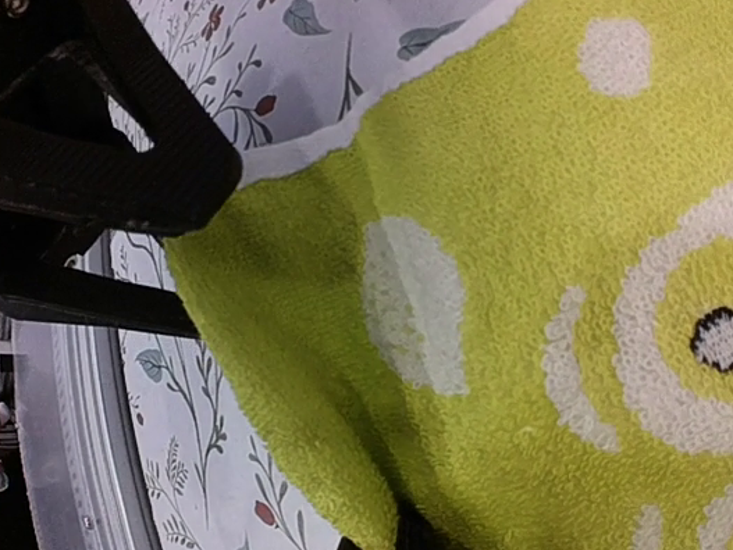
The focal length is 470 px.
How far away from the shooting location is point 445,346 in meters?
0.08

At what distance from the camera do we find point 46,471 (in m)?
0.40

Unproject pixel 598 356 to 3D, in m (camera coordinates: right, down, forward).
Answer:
(0.035, 0.012, 0.065)

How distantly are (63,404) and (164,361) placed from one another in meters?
0.21

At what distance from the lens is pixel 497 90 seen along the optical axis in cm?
7.8

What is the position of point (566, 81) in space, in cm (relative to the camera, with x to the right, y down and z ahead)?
(3.3, -3.2, 6.9)

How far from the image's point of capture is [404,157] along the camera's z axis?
3.57 inches

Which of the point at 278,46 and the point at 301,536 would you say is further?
the point at 278,46

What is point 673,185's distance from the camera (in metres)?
0.06

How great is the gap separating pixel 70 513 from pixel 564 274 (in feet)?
1.43

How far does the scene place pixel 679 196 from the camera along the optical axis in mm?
57

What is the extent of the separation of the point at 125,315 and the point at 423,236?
0.250 ft

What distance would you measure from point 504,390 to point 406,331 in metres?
0.02

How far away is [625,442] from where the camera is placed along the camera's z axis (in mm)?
60

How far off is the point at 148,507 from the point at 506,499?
0.22 metres

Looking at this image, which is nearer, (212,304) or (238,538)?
(212,304)

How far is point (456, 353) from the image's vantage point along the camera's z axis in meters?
0.08

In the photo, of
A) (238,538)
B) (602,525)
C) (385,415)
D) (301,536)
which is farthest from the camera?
(238,538)

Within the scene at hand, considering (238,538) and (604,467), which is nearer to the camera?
(604,467)

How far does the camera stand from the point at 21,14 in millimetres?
68

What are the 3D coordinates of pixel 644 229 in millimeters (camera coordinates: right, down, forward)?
(41, -7, 61)

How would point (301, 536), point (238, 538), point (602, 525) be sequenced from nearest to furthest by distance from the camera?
point (602, 525), point (301, 536), point (238, 538)

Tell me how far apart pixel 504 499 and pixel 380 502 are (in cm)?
2.2
